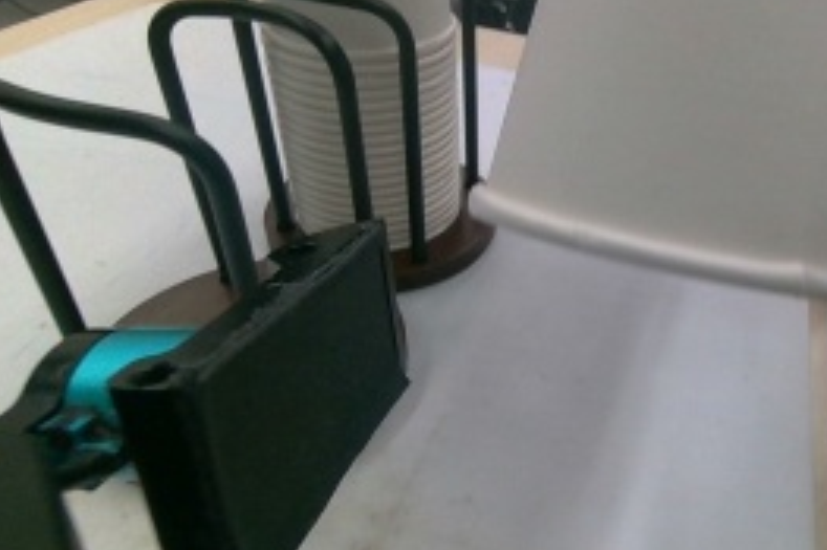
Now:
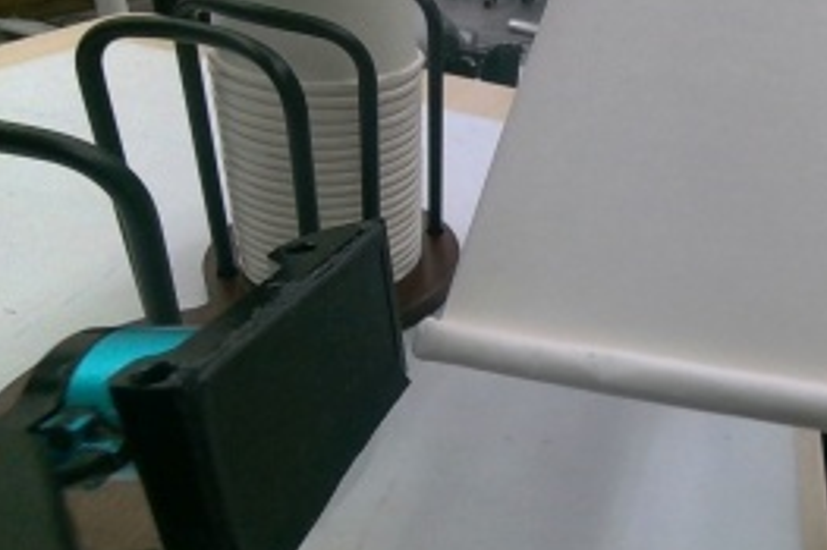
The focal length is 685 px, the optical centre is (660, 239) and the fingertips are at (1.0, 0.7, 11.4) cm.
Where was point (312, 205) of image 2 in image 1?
[362, 166]
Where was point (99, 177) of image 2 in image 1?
[172, 147]
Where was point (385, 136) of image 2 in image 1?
[425, 99]
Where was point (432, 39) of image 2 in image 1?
out of view
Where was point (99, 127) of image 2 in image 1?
[172, 102]
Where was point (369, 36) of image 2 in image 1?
[406, 5]
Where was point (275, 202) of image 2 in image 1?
[328, 163]
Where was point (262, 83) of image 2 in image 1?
[311, 53]
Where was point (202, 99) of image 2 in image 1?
[257, 70]
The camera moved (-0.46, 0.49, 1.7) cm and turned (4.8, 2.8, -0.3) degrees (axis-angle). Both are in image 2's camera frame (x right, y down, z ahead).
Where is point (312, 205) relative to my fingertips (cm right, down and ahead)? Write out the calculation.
In image 1: (362, 166)
Lens distortion: small, but the point shifts too little to triangulate reliably
Depth by eye ≈ 22.2 cm
Right of the camera = (x - centre x) * depth / focal length = (312 - 660) * 22.2 / 685 = -11.3 cm
Down from the camera = (y - centre y) * depth / focal length = (205 - 239) * 22.2 / 685 = -1.1 cm
From the fingertips = (right, down, depth) - fingertips = (-11.3, -1.1, 22.2) - (1.0, 0.7, 11.4) = (-12.3, -1.8, 10.8) cm
Is that point where the fingertips would close? no
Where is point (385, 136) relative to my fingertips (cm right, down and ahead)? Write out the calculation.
In image 1: (425, 99)
Lens distortion: small
With the camera's turn undone = (425, 99) rotated by (-4.8, -2.8, 0.3) degrees = (391, 155)
Shift in y = 155 - 136 = 19 px
Pixels from centre = 155 - 239 = -84 px
Depth = (focal length * move down - pixels from centre * move ahead) / shift = (685 * 0.49 - (-84) * 1.7) / 19 = (335.65 - (-142.8)) / 19 = 478.45 / 19 = 25.2 cm
Right of the camera = (x - centre x) * depth / focal length = (385 - 660) * 25.2 / 685 = -10.1 cm
Down from the camera = (y - centre y) * depth / focal length = (136 - 239) * 25.2 / 685 = -3.8 cm
From the fingertips = (right, down, depth) - fingertips = (-10.1, -3.8, 25.2) - (1.0, 0.7, 11.4) = (-11.1, -4.5, 13.8) cm
Is that point where the fingertips would close? no
